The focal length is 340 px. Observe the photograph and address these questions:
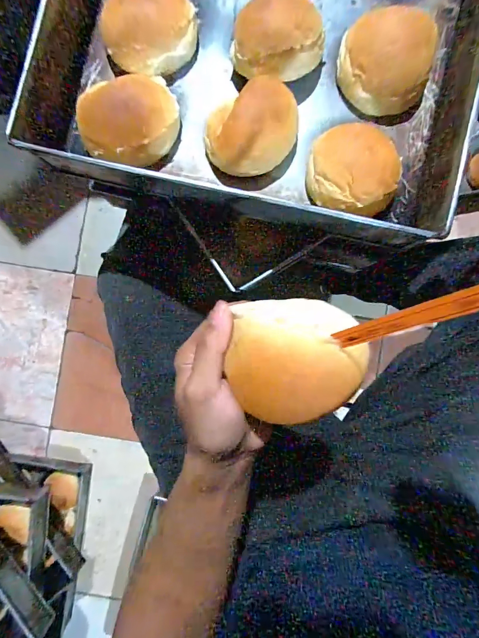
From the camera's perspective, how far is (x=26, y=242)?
91.1 centimetres

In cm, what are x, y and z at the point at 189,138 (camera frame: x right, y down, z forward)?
(-5.7, -20.4, 38.6)

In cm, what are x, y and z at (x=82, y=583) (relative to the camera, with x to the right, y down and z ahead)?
(-40.3, 68.0, 87.7)

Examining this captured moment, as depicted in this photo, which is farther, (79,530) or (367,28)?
(79,530)

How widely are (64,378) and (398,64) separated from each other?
94.0 centimetres

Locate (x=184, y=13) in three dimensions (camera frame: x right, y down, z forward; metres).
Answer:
(-0.057, -0.316, 0.353)

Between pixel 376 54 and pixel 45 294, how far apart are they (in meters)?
0.873

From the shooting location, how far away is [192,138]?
0.385 m

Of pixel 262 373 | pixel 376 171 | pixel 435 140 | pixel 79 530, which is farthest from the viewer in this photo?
pixel 79 530

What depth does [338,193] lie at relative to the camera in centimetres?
34.5

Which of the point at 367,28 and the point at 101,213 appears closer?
the point at 367,28

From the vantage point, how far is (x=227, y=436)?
22.7cm

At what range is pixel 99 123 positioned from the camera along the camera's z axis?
1.139 ft

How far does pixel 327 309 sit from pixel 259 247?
0.619 ft

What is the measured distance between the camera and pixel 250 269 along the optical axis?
383mm

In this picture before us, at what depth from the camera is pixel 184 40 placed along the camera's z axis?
36.0 cm

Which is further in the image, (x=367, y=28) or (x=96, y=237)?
(x=96, y=237)

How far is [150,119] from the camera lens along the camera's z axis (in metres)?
0.346

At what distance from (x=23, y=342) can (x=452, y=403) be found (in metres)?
0.969

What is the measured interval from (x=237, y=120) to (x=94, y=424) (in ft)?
2.856

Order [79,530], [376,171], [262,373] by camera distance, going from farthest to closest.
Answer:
[79,530]
[376,171]
[262,373]

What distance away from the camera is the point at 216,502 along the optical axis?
0.252 metres

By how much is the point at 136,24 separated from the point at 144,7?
2.1 cm
